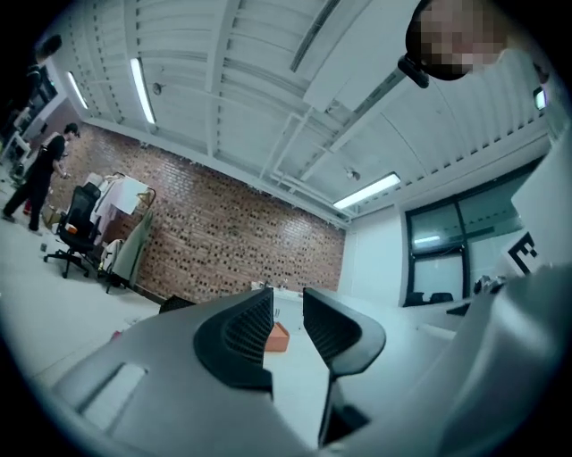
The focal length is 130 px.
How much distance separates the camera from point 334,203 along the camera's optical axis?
2331 millimetres

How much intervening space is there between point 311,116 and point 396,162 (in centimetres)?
140.1

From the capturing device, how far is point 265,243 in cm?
228.0

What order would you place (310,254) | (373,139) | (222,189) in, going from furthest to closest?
1. (310,254)
2. (222,189)
3. (373,139)

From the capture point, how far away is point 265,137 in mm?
1872

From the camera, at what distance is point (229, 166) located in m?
2.319

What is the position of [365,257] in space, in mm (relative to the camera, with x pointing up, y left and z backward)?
(-624, -1513, -2349)

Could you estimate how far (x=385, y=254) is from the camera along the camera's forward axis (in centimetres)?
199.7

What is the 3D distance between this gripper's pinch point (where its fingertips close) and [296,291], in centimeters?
246.7

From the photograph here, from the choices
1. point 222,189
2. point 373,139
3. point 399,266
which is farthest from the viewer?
point 222,189

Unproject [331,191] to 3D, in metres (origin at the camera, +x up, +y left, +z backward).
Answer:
(0.692, -0.886, -2.623)

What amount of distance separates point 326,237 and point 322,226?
0.894ft

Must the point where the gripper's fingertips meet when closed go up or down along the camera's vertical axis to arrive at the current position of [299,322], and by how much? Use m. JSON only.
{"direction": "down", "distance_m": 1.384}

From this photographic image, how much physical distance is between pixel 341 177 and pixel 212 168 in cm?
235.4

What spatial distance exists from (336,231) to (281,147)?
2139 mm

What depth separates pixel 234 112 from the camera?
1.522 meters

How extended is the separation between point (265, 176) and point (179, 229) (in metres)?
1.823

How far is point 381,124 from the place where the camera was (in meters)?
1.203

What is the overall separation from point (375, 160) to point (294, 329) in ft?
9.122

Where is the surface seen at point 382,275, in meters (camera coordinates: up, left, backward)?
(-0.842, -1.583, -1.910)

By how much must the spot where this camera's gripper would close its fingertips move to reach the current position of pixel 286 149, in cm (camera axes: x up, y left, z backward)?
(109.6, 2.3, -159.2)

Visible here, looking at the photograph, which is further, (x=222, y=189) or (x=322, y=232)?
(x=322, y=232)

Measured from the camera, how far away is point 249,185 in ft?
7.943

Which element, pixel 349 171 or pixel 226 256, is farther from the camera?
pixel 226 256

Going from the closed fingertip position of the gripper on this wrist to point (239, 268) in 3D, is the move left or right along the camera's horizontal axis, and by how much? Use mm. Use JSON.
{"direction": "left", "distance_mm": 773}

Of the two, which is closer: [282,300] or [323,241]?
[282,300]

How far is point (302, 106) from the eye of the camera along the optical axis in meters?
1.316
